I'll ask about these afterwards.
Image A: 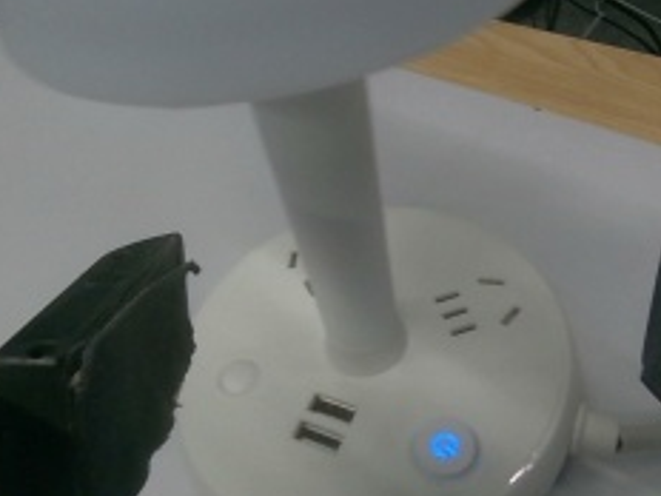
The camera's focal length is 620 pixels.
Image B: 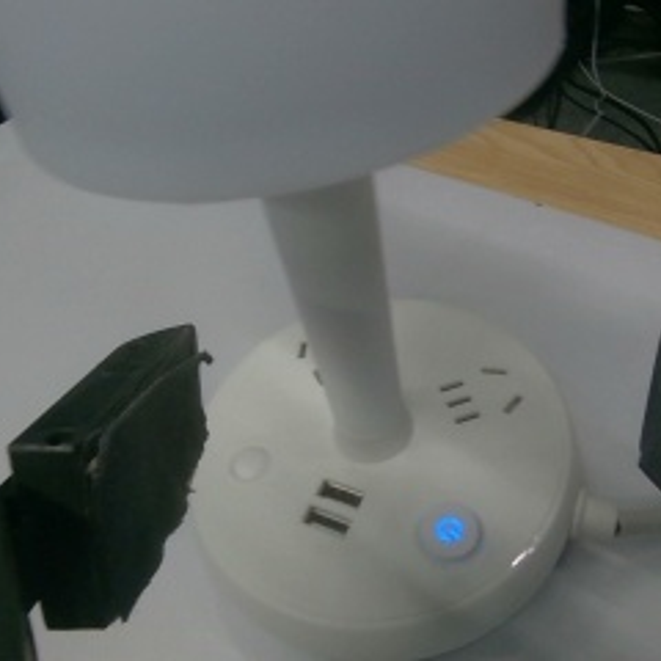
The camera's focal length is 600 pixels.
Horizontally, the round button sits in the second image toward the right.
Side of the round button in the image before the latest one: right.
